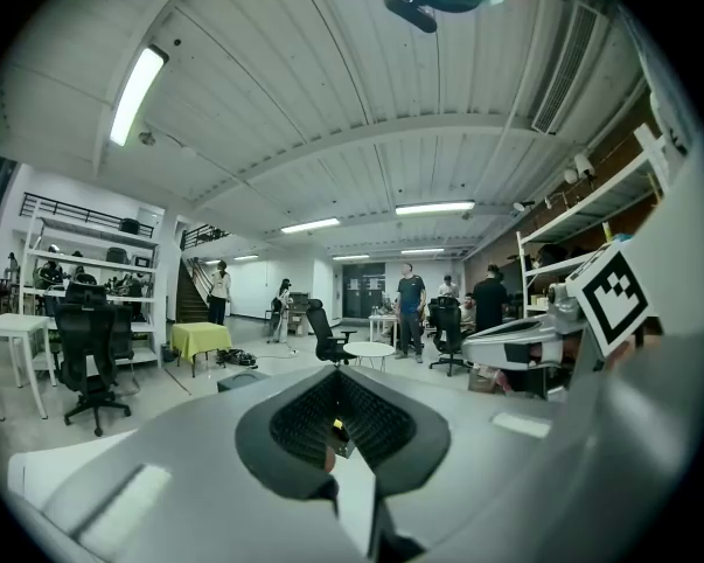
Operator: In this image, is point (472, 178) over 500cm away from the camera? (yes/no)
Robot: No.
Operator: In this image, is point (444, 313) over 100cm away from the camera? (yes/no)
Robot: Yes.
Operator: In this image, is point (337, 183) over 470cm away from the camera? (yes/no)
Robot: No.
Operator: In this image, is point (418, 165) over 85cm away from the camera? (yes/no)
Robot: Yes.
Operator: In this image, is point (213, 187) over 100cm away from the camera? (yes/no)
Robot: Yes.
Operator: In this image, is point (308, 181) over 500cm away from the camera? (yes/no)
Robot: No.
